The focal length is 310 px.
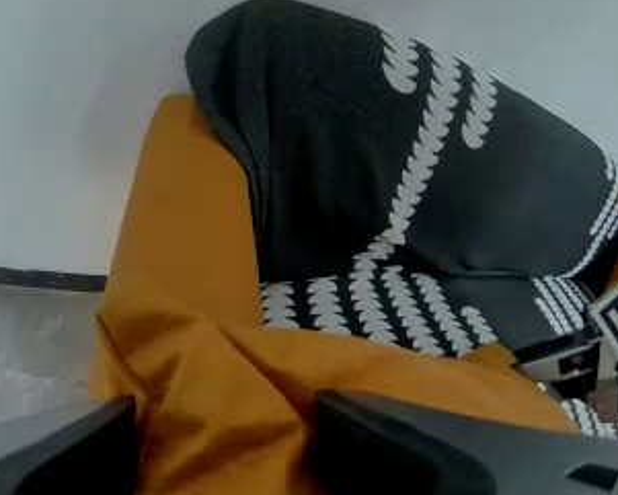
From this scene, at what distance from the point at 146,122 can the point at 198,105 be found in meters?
0.107

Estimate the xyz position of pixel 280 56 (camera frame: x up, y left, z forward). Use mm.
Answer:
(178, 19, 264)

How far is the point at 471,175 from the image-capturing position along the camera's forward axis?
0.419m

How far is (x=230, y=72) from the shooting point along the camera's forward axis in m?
0.256

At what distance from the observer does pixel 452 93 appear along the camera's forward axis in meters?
0.344

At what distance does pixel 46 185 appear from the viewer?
34.9 cm

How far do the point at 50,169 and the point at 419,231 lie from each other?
0.538m

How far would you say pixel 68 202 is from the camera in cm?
38.4

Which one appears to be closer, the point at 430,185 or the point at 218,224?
the point at 218,224

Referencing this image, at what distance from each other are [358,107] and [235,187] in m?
0.160

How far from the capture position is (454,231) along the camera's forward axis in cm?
47.7

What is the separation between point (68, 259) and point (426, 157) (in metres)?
0.630

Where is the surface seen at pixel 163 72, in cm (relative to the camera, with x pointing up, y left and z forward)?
(20.1, 15.4, 29.4)

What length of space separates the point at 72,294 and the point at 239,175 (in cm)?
59.5

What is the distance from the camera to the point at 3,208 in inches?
13.66

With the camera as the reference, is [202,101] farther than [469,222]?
No

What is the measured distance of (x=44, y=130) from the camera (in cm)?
28.8

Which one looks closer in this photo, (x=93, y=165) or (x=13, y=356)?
(x=93, y=165)

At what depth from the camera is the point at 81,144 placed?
0.323 meters

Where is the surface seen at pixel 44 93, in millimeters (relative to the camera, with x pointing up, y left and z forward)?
(190, 302, 256)

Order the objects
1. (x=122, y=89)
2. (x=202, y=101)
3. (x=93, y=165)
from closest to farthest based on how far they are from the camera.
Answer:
(x=202, y=101) → (x=122, y=89) → (x=93, y=165)

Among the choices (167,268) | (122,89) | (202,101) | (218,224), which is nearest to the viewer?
(167,268)

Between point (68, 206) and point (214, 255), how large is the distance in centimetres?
37.7
